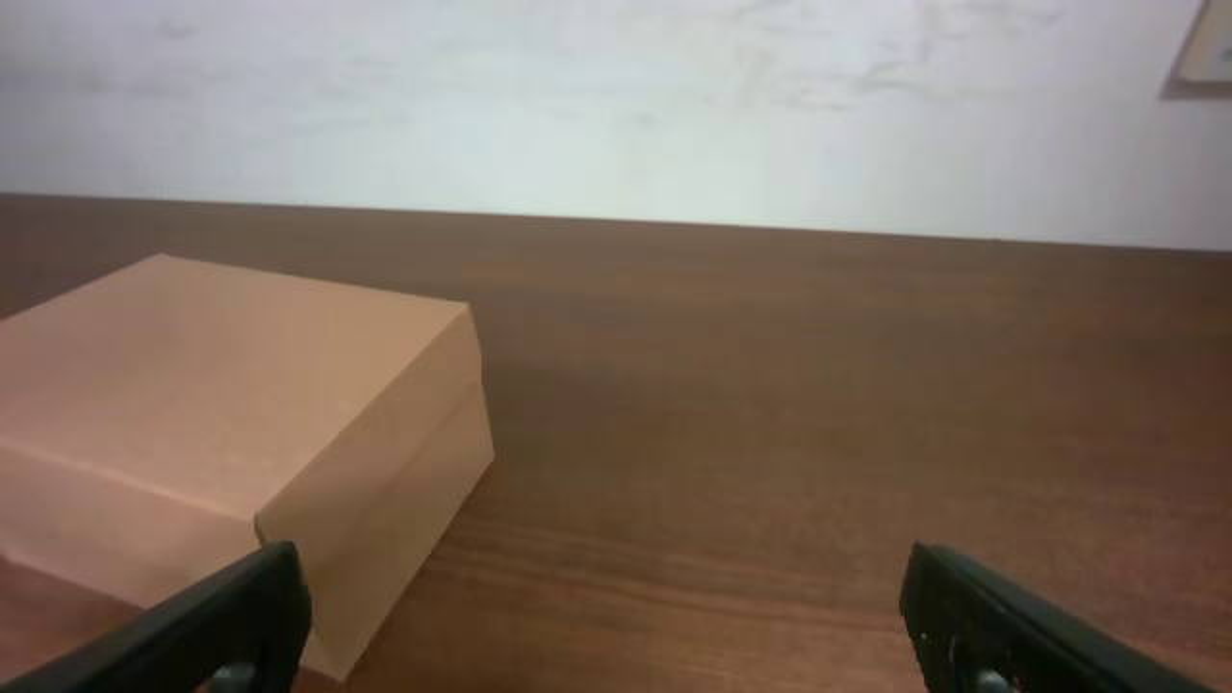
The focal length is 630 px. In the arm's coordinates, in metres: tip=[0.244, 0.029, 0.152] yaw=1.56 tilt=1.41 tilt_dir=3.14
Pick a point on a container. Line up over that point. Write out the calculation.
Container: at (230, 416)
Where the gripper would land: below the picture
Error right in the picture ≈ -0.140 m
Error up in the picture ≈ 0.111 m
Picture right, in the arm's axes = (cos(yaw), sin(yaw)) = (cos(1.56), sin(1.56)) = (0.011, 1.000)
Picture up, in the arm's axes = (-sin(yaw), cos(yaw)) = (-1.000, 0.011)
Move = error right × picture right + error up × picture up = -0.140 × (0.011, 1.000) + 0.111 × (-1.000, 0.011) = (-0.113, -0.139) m
Goal = tip + move = (0.244, 0.029) + (-0.113, -0.139) = (0.131, -0.110) m
Length of the move = √((-0.113)² + (-0.139)²) = 0.179 m
Lined up to begin with (within 0.02 m)? 0.179 ≥ 0.02, so no
